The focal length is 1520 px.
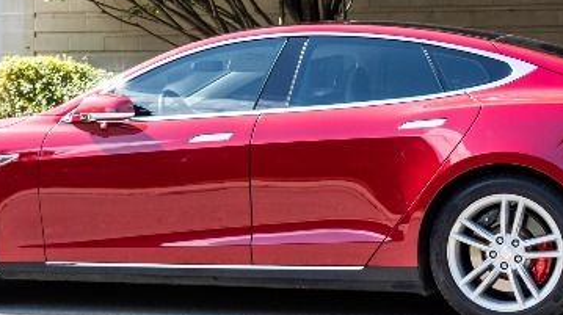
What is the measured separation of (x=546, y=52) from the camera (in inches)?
305

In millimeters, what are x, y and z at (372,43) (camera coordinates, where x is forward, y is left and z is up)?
(7852, -470, 592)

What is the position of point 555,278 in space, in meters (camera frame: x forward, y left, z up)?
(7.29, -1.32, -0.58)

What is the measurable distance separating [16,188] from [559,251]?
289 centimetres

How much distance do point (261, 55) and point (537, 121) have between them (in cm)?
157

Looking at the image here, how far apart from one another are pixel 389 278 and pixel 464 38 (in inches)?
51.3

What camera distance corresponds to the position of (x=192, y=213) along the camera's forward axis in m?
7.82

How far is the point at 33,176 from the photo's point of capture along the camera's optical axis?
809 centimetres

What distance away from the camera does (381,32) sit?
25.9 ft

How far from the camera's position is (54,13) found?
1790 cm

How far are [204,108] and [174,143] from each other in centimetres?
27

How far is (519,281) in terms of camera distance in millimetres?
7358

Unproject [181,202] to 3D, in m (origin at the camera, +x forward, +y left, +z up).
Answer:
(7.83, 0.52, -0.23)

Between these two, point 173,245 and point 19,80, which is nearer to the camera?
point 173,245

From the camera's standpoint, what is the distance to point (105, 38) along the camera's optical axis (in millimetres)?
17721

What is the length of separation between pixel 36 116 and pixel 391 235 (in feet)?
6.99

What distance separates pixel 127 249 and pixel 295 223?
951 millimetres

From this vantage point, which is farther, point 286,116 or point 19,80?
point 19,80

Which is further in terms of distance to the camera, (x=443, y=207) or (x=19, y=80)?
(x=19, y=80)

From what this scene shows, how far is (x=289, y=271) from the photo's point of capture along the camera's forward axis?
25.1 feet

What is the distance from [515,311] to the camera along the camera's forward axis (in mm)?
7383
